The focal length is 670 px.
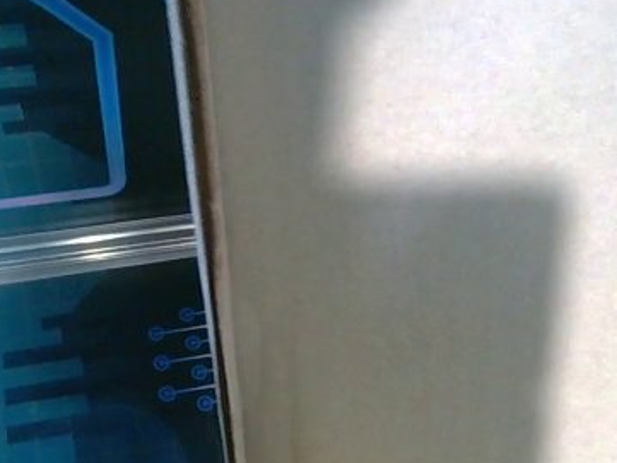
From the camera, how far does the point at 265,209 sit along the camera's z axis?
95mm

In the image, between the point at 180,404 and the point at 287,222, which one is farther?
the point at 180,404

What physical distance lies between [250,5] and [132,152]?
633mm

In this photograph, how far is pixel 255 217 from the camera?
3.75 inches

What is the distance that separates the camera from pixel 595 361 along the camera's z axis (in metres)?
0.115

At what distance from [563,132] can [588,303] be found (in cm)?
2.8

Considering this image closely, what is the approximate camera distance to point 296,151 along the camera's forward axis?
95 mm

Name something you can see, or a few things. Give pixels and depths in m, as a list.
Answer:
- white panel (457, 212): 0.103 m

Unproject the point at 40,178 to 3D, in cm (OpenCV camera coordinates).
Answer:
(-28.4, -5.6, 68.8)

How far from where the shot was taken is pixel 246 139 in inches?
3.68

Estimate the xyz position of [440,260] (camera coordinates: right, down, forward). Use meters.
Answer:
(0.020, 0.005, 0.104)

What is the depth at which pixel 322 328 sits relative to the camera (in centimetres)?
10.1

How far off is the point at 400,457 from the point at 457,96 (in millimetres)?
57

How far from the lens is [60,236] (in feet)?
2.493

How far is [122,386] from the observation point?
69.9 centimetres

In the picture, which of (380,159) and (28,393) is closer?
(380,159)

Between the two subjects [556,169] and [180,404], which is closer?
[556,169]

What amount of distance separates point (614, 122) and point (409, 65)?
0.034 m
